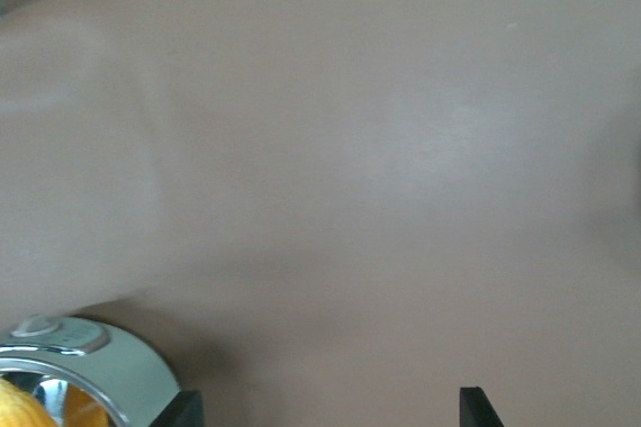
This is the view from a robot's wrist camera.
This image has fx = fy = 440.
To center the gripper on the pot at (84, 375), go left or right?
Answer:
Left
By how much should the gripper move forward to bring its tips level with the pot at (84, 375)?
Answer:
226 mm
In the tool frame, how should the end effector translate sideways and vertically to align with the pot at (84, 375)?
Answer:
243 mm to the left / 95 mm down
